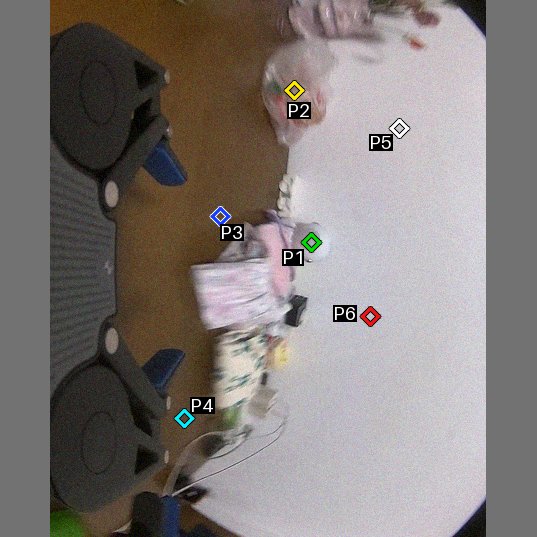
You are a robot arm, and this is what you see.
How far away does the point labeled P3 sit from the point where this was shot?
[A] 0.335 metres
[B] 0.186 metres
A
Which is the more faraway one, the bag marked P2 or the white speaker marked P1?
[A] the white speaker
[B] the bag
A
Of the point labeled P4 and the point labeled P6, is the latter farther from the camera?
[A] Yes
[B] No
A
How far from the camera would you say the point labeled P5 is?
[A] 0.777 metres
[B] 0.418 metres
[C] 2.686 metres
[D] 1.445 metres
B
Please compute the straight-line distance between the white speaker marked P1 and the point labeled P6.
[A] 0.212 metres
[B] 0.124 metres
A
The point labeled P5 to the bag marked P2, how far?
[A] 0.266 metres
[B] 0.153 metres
A
